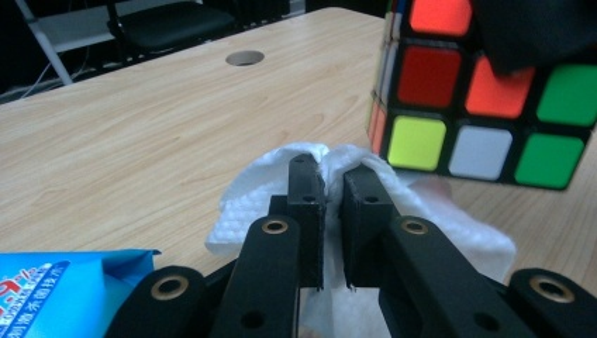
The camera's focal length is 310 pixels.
distant one of pixel [158, 102], the white wipe seen at [256, 186] - pixel [158, 102]
which farther pixel [175, 234] vs pixel [440, 55] - pixel [175, 234]
pixel [440, 55] → the white wipe seen at [256, 186] length - 8 cm
